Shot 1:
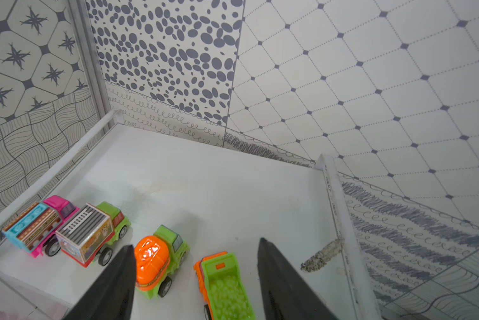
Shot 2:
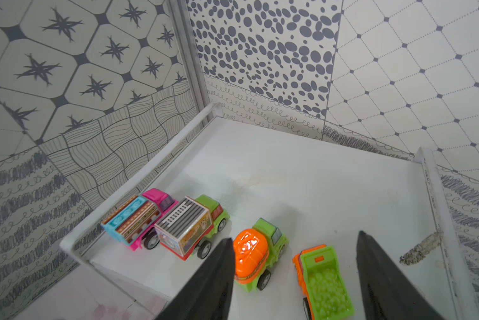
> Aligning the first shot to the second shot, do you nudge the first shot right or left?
Right
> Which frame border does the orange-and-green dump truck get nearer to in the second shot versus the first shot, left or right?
Right
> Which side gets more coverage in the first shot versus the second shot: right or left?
Right
